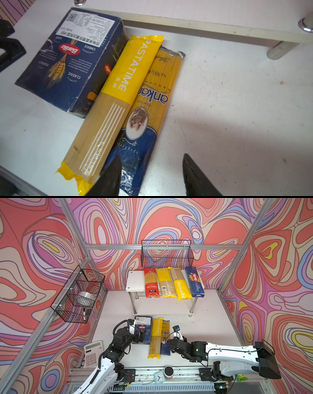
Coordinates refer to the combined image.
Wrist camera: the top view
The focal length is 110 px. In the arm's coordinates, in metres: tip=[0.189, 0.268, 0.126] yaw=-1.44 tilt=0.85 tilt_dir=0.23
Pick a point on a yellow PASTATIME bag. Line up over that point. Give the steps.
Yellow PASTATIME bag: at (118, 94)
Spot straight below the gripper: (159, 152)
Offset right in the image ≈ -0.074 m
Offset up in the image ≈ 0.094 m
Image right, in the arm's axes = (cos(yaw), sin(yaw)) = (cos(-1.44), sin(-1.44)) = (0.130, -0.991)
Image up, in the arm's axes = (-sin(yaw), cos(yaw)) = (0.991, 0.130)
Move = offset right · image right + offset up · image up = -0.074 · (0.130, -0.991) + 0.094 · (0.991, 0.130) = (0.084, 0.086) m
Goal = tip + move = (0.189, 0.268) + (0.084, 0.086) = (0.273, 0.354) m
Distance to move = √(0.084² + 0.086²) = 0.120 m
Lined up before the move (within 0.02 m)? 0.120 ≥ 0.02, so no
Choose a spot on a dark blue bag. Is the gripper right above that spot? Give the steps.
Dark blue bag: at (152, 94)
Spot straight below the gripper: (159, 152)
Offset right in the image ≈ -0.010 m
Offset up in the image ≈ 0.098 m
Image right, in the arm's axes = (cos(yaw), sin(yaw)) = (cos(-1.44), sin(-1.44)) = (0.130, -0.991)
Image up, in the arm's axes = (-sin(yaw), cos(yaw)) = (0.991, 0.130)
Move = offset right · image right + offset up · image up = -0.010 · (0.130, -0.991) + 0.098 · (0.991, 0.130) = (0.096, 0.023) m
Goal = tip + move = (0.189, 0.268) + (0.096, 0.023) = (0.285, 0.291) m
Distance to move = √(0.096² + 0.023²) = 0.099 m
Lined up (within 0.02 m)? 0.099 ≥ 0.02, so no
